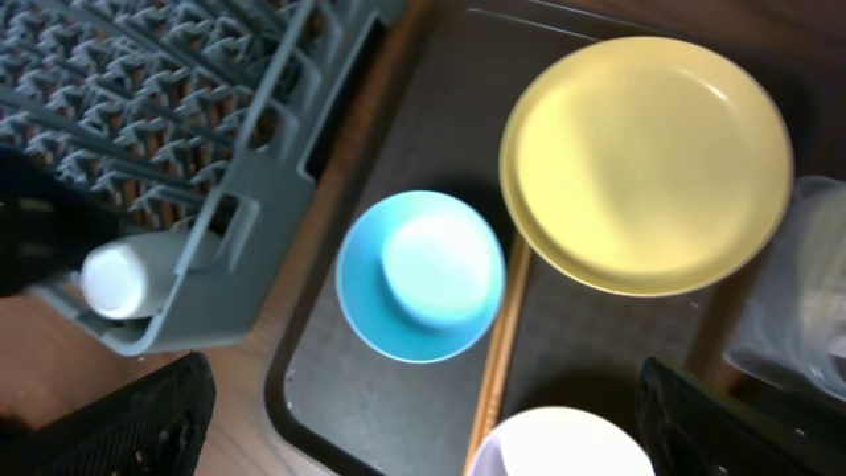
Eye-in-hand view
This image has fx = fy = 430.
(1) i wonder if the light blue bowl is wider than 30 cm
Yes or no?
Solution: No
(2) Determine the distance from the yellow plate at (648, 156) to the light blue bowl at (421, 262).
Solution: Around 18.7 cm
